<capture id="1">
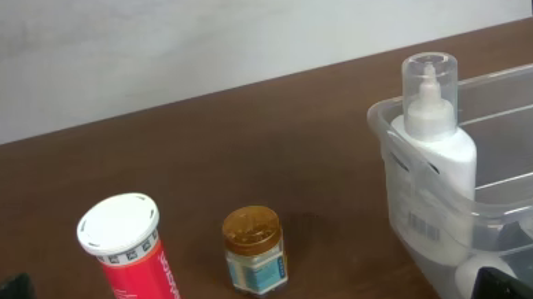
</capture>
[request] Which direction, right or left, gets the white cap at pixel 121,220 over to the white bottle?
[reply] Right
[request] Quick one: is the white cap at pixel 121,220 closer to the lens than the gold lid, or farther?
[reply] Closer
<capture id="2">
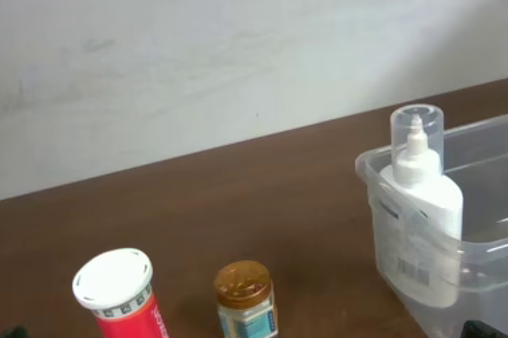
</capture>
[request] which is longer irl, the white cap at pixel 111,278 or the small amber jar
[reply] The small amber jar
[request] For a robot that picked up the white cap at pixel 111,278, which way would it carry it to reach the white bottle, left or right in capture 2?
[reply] Right
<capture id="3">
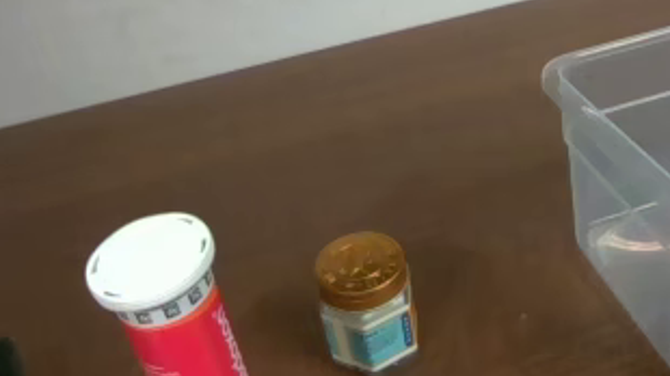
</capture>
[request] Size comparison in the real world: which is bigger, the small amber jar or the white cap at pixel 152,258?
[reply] The small amber jar
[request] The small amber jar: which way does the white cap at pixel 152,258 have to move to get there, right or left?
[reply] Right
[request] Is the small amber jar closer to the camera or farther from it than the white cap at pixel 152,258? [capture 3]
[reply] Farther
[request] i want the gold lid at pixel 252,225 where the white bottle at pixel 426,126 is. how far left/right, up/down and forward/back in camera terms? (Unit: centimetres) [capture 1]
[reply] 10.3 centimetres to the right, 6.5 centimetres up and 3.4 centimetres back
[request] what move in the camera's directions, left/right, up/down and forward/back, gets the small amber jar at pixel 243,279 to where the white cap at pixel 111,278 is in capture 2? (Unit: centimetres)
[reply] 5.2 centimetres to the left, 2.4 centimetres up and 11.7 centimetres back
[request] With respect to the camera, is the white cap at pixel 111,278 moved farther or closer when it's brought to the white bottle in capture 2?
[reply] Farther
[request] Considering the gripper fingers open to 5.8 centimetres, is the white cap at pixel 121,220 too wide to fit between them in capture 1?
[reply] No
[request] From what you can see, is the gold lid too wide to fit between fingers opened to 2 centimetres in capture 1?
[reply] Yes
